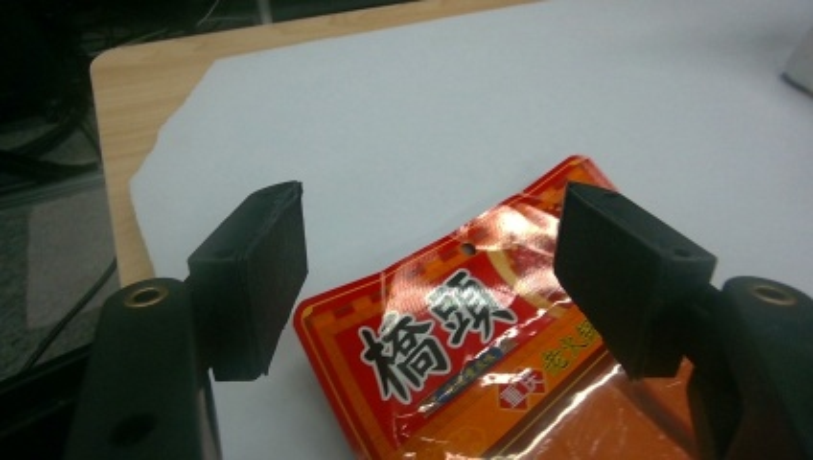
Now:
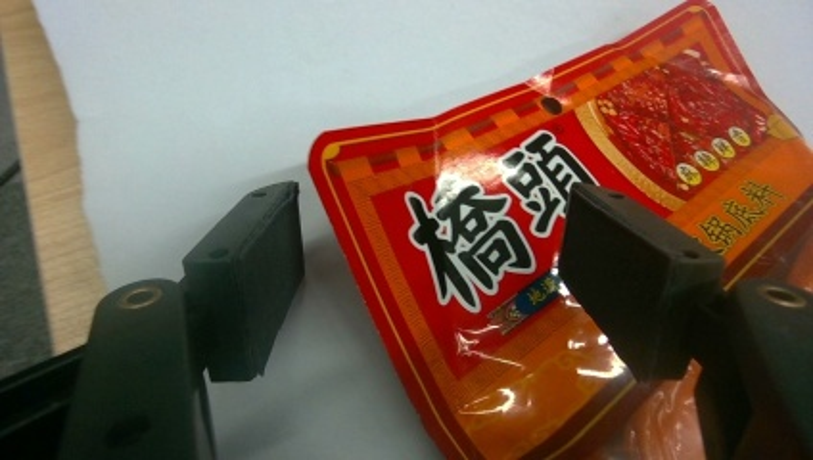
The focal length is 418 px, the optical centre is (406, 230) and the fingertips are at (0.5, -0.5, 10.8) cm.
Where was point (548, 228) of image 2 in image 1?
[461, 340]
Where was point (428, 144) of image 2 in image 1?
[377, 291]
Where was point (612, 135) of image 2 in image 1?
[513, 265]
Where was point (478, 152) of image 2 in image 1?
[412, 292]
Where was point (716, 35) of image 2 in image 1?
[593, 179]
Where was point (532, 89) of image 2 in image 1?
[454, 239]
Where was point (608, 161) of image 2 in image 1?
[509, 286]
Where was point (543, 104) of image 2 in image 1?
[462, 248]
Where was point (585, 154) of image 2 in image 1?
[491, 282]
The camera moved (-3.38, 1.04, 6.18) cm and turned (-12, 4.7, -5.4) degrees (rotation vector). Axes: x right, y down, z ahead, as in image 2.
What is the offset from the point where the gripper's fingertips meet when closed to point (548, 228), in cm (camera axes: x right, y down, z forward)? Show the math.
Match in image 1: (461, 340)
Lens distortion: small
Corrected for the turn = (461, 340) rotated by (12, -4.7, 5.4) degrees = (419, 253)
Shift in x = 419 − 548 = -129 px
Pixels from centre = 419 − 406 = 13 px
Depth = (focal length × move right − pixels from centre × move ahead) ÷ shift = (418 × (-3.38) − 13 × 6.18) ÷ (-129) = (-1412.84 − 80.34) ÷ (-129) = -1493.18 ÷ (-129) = 11.6 cm
Right of the camera = (x − centre x) × depth ÷ focal length = (548 − 406) × 11.6 ÷ 418 = 3.9 cm
Down from the camera = (y − centre y) × depth ÷ focal length = (228 − 230) × 11.6 ÷ 418 = -0.1 cm
Offset = (right, down, depth) − fingertips = (3.9, -0.1, 11.6) − (0.5, -0.5, 10.8) = (3.4, 0.4, 0.8) cm
If I closed now, would that point be between the fingertips? maybe
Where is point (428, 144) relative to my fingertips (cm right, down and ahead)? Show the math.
Match in image 1: (377, 291)
Lens distortion: small
Corrected for the turn = (377, 291) rotated by (12, -4.7, 5.4) degrees = (341, 199)
Shift in x = 341 − 428 = -87 px
Pixels from centre = 341 − 406 = -65 px
Depth = (focal length × move right − pixels from centre × move ahead) ÷ shift = (418 × (-3.38) − (-65) × 6.18) ÷ (-87) = (-1412.84 − (-401.7)) ÷ (-87) = -1011.14 ÷ (-87) = 11.6 cm
Right of the camera = (x − centre x) × depth ÷ focal length = (428 − 406) × 11.6 ÷ 418 = 0.6 cm
Down from the camera = (y − centre y) × depth ÷ focal length = (144 − 230) × 11.6 ÷ 418 = -2.4 cm
Offset = (right, down, depth) − fingertips = (0.6, -2.4, 11.6) − (0.5, -0.5, 10.8) = (0.1, -1.9, 0.8) cm
If I closed now, would that point be between the fingertips? maybe
